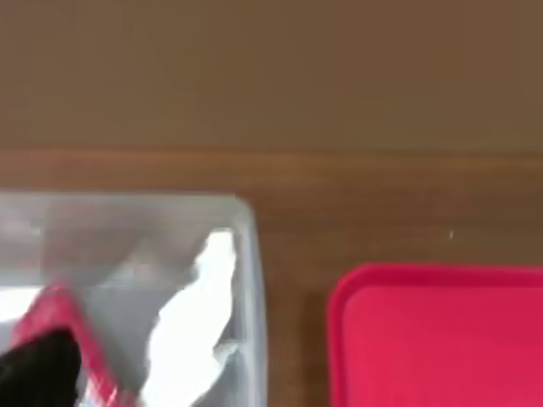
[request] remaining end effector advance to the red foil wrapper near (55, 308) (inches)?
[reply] Something like 7.8 in.
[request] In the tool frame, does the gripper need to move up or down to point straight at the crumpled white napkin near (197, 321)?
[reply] To aim directly at the crumpled white napkin near (197, 321), the end effector must shift, in its own frame, down.
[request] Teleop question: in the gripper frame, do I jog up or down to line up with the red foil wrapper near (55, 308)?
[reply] In gripper coordinates, the vertical direction toward the red foil wrapper near (55, 308) is down.
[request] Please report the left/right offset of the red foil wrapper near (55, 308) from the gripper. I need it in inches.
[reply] For the red foil wrapper near (55, 308): 7.4 in to the left.
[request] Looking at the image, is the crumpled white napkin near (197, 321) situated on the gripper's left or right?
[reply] Left, judging by the image.
